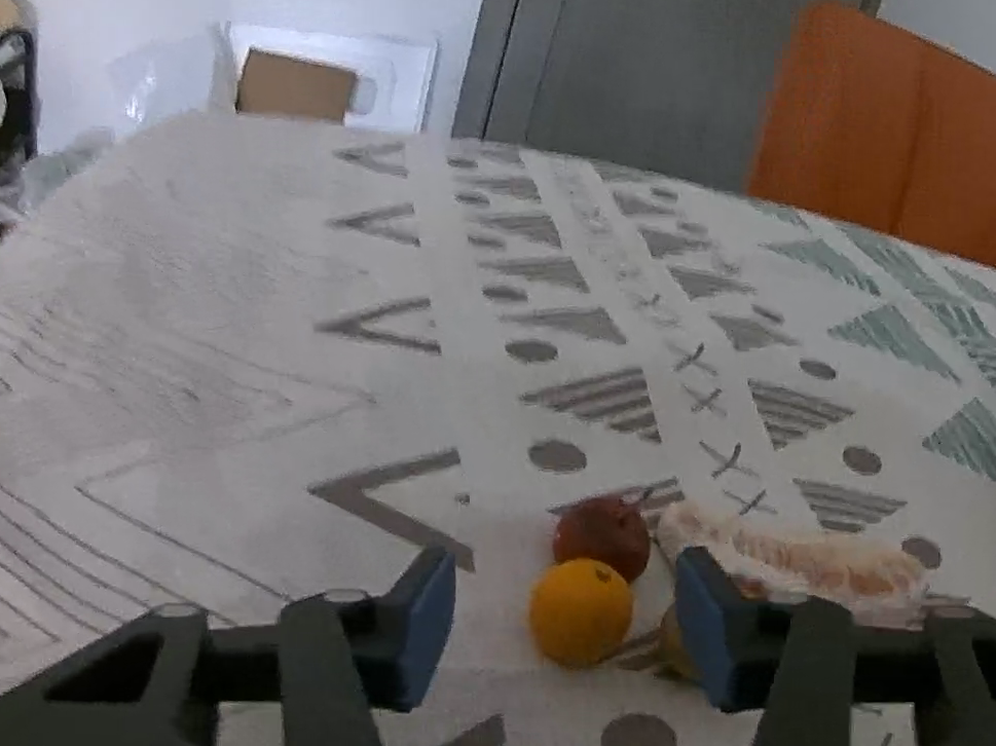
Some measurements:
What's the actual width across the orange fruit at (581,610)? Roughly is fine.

3 centimetres

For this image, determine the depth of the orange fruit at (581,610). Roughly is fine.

17 centimetres

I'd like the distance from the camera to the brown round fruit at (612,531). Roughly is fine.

19 centimetres

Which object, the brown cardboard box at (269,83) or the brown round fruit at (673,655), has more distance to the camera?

the brown cardboard box

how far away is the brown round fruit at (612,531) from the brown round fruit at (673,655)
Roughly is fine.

4 centimetres

